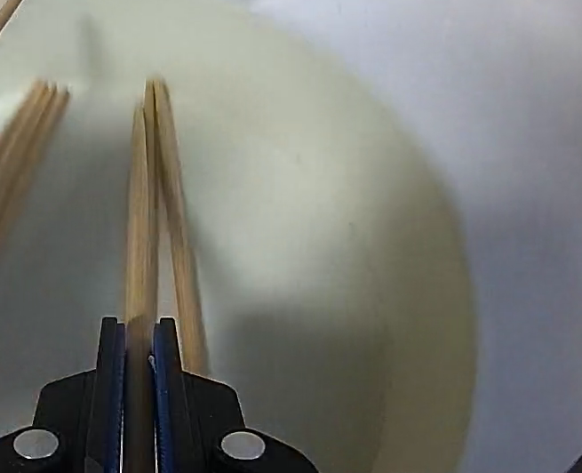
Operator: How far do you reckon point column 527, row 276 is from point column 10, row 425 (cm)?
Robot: ~24.1cm
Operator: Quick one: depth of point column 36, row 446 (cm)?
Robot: Somewhere near 7.1cm.
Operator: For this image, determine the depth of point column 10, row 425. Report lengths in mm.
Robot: It's 166mm away.
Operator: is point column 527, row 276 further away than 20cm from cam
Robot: yes
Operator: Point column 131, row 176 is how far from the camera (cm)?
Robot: Somewhere near 21.6cm.
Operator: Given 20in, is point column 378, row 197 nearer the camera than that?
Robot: yes
